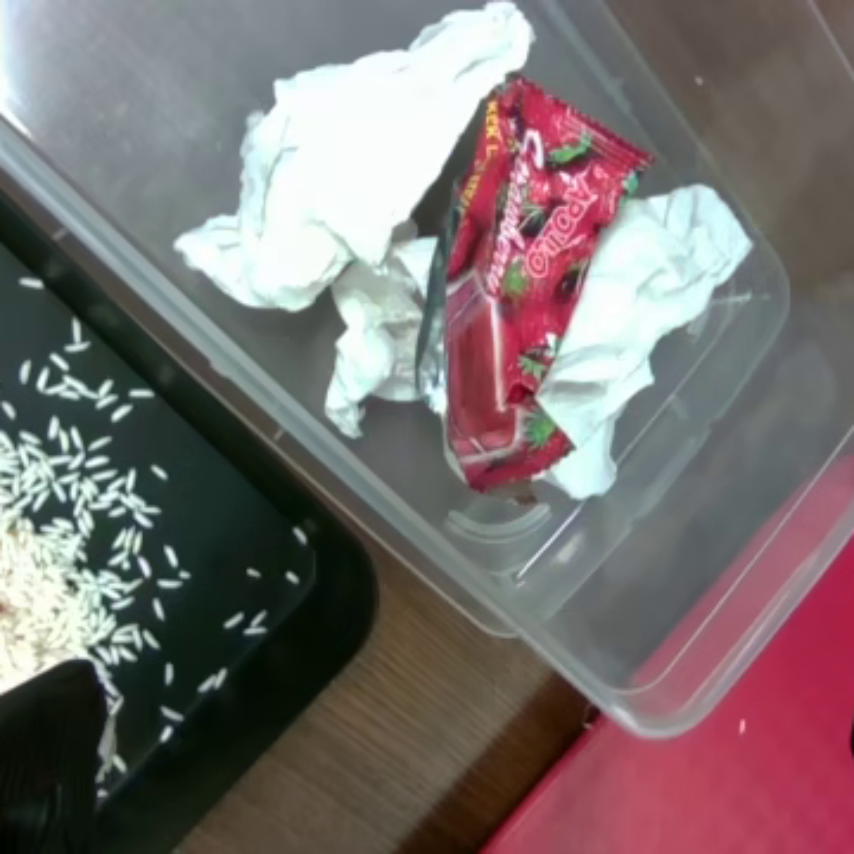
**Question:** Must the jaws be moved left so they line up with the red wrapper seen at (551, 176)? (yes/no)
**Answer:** No

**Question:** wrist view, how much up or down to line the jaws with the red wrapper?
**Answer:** 3.7 centimetres up

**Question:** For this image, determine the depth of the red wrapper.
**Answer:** About 24.1 centimetres

